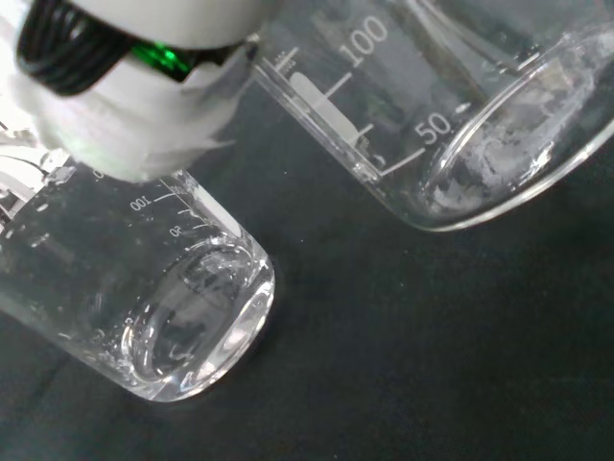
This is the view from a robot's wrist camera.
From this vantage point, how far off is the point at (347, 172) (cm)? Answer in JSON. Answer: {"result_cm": 22.3}
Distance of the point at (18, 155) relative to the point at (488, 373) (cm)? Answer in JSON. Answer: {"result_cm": 12.4}
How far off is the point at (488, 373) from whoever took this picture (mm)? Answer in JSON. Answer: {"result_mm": 133}
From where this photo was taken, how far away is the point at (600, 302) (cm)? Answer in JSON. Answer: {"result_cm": 13.0}
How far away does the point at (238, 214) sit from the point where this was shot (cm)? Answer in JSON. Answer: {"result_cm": 24.9}
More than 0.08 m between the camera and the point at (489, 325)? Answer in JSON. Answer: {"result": true}
